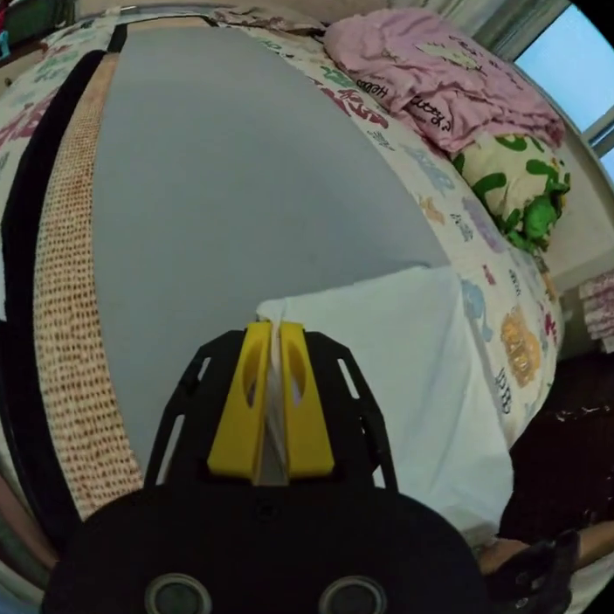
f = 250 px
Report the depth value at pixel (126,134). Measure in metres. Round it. 0.29 metres.
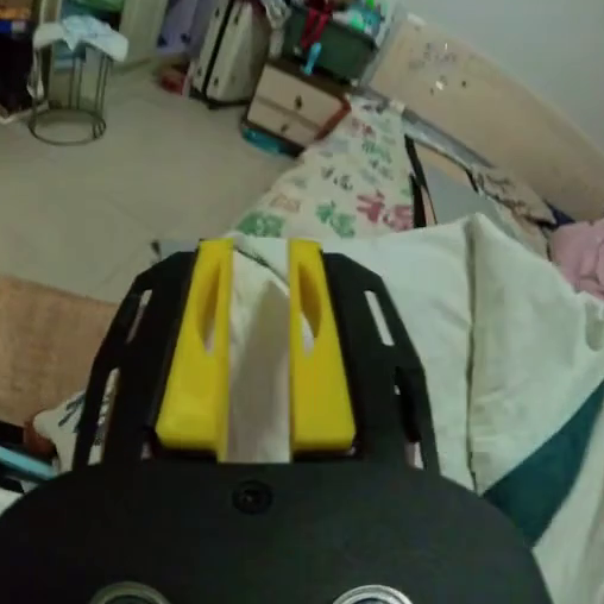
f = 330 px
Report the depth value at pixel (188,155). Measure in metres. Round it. 2.07 metres.
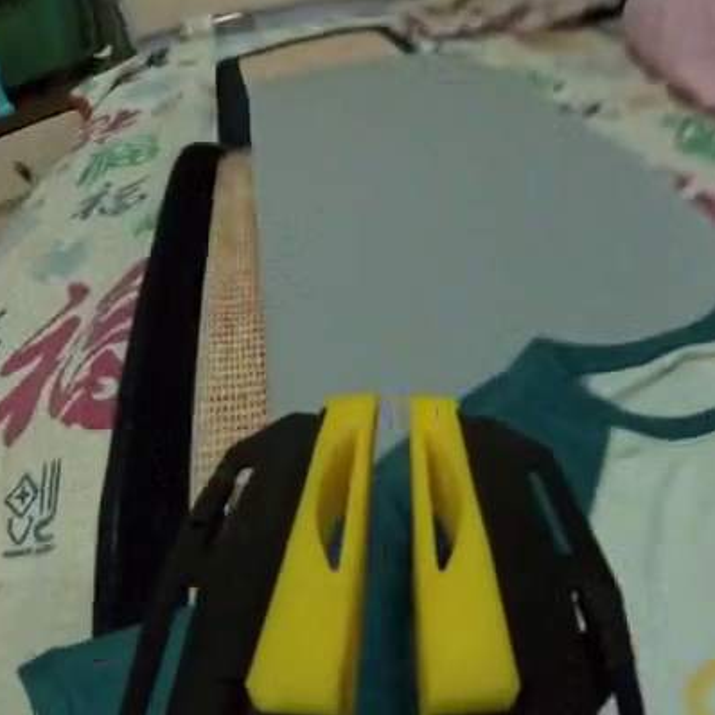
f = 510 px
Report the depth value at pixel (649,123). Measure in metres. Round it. 0.84 metres.
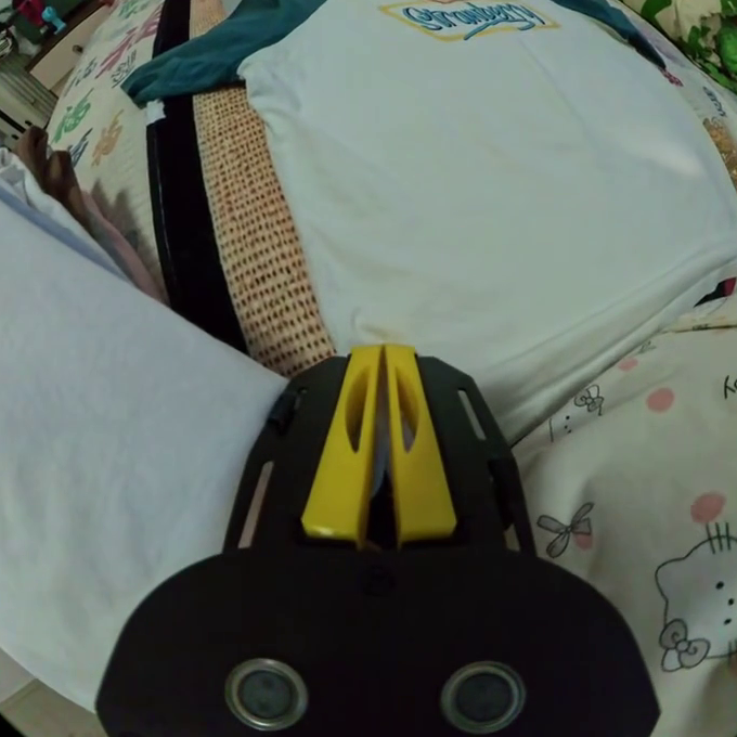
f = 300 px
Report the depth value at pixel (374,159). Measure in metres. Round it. 0.24 metres.
